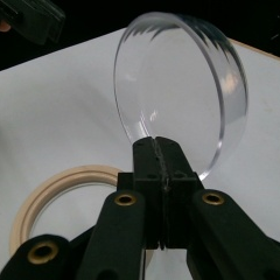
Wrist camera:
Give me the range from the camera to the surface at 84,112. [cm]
It's roughly 34.9 centimeters from the lens.
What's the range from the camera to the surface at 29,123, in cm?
Estimated at 33.9 centimeters.
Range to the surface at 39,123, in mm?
I'd estimate 338 millimeters.
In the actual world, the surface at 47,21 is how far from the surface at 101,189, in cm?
Roughly 16.1 centimeters.
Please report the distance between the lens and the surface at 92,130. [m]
The camera is 0.323 meters from the surface at 92,130.
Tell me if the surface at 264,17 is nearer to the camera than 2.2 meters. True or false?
True.
